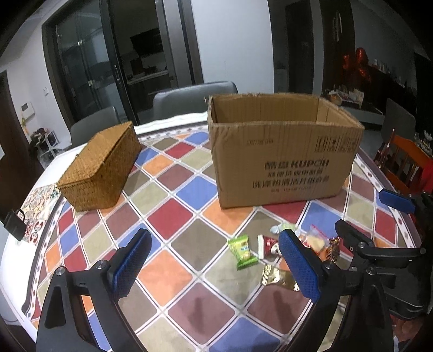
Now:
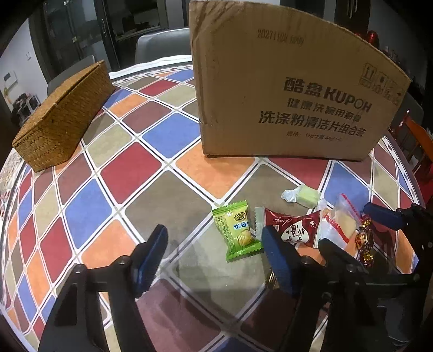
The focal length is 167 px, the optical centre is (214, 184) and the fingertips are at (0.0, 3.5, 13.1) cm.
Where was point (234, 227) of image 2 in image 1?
[240, 249]
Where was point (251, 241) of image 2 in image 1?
[250, 257]
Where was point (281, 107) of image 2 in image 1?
[264, 178]
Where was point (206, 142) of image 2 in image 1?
[222, 200]
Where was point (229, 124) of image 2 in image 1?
[235, 190]
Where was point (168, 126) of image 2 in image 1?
[194, 186]
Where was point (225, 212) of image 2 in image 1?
[235, 242]
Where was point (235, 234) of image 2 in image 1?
[241, 253]
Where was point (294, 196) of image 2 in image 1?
[277, 229]
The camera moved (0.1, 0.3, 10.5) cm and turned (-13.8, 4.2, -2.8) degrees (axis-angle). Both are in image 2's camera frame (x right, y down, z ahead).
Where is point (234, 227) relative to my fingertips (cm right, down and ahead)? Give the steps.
Match in image 1: (240, 249)
Lens distortion: too large to triangulate
Estimated depth: about 12.8 cm
Right of the camera = (x - centre x) * depth / focal length = (234 - 214) * 12.8 / 167 = 1.5 cm
Down from the camera = (y - centre y) * depth / focal length = (227 - 184) * 12.8 / 167 = 3.3 cm
From the fingertips = (right, down, depth) - fingertips = (1.5, 3.3, 12.8) - (0.0, 3.5, 13.1) = (1.5, -0.2, -0.3) cm
Between the fingers? yes
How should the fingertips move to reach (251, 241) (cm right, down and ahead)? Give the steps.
Match in image 1: (250, 257)
Lens distortion: too large to triangulate
Estimated depth: about 12.4 cm
Right of the camera: about 2.9 cm
Down from the camera: about 4.5 cm
From the fingertips = (right, down, depth) - fingertips = (2.9, 4.5, 12.4) - (0.0, 3.5, 13.1) = (2.9, 1.0, -0.7) cm
Between the fingers? maybe
